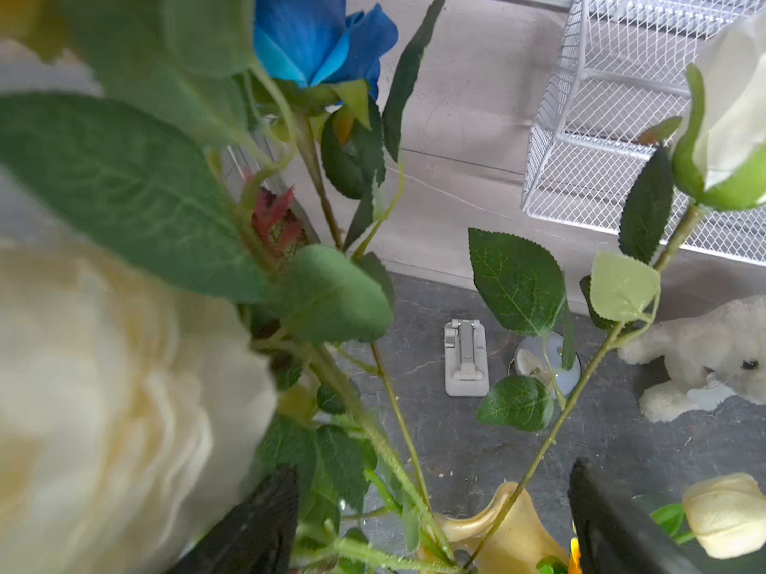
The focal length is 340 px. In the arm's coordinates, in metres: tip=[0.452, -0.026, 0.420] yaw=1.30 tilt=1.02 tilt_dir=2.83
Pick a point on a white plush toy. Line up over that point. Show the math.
White plush toy: pixel (765, 347)
Spot straight below the gripper: (409, 508)
Error right in the image ≈ 0.363 m
Error up in the image ≈ 0.133 m
Image right, in the arm's axes = (cos(yaw), sin(yaw)) = (cos(1.30), sin(1.30)) = (0.267, 0.964)
Image up, in the arm's axes = (-sin(yaw), cos(yaw)) = (-0.964, 0.267)
Move = error right × image right + error up × image up = 0.363 × (0.267, 0.964) + 0.133 × (-0.964, 0.267) = (-0.031, 0.385) m
New position = tip + move = (0.452, -0.026) + (-0.031, 0.385) = (0.421, 0.359) m
Length of the move = √((-0.031)² + 0.385²) = 0.386 m
Lined up already (within 0.02 m)? 0.386 ≥ 0.02, so no
